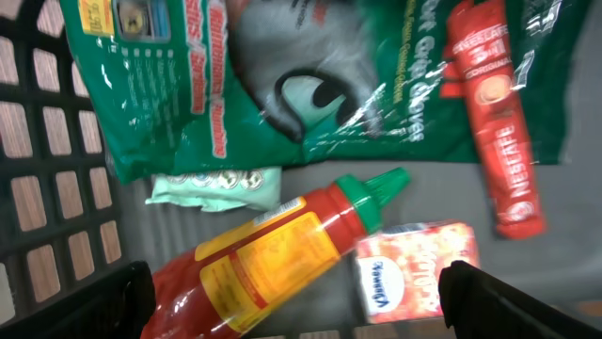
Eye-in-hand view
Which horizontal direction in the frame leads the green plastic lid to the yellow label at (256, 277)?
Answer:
left
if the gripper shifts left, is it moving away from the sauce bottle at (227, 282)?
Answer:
no
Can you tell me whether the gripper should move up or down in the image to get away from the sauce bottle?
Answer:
up
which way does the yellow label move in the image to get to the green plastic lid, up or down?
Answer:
up
